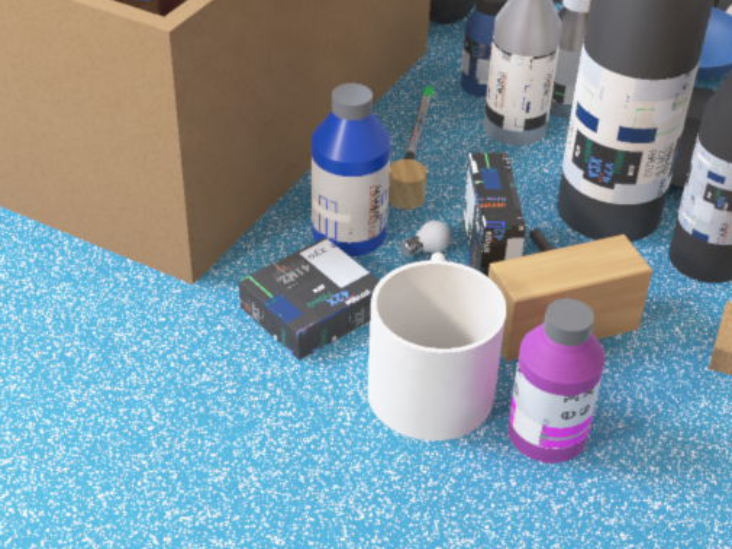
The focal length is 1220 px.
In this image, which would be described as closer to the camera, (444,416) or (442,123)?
(444,416)

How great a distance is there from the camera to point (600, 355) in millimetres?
778

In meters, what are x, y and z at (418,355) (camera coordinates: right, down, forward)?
(0.033, 0.052, 0.778)

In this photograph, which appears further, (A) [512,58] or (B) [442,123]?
(B) [442,123]

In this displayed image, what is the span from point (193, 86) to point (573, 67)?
39.5 cm

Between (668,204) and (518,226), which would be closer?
(518,226)

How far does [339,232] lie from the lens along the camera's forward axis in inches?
37.64

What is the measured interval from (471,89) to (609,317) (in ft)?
1.104

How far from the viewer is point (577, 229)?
1.000 metres

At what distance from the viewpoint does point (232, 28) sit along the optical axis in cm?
86.5

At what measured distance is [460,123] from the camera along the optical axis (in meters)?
1.116

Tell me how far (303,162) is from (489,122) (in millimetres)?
177

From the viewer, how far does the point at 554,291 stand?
85.5 cm

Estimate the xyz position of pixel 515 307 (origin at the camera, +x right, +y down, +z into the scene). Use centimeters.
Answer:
(10.4, 2.3, 85.1)

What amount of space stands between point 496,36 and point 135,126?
34.0 cm

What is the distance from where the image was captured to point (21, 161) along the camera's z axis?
0.957 m

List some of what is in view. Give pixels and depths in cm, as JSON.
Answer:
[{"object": "cylinder", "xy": [406, 184], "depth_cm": 100.0}]

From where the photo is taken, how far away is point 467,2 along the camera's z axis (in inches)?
47.75
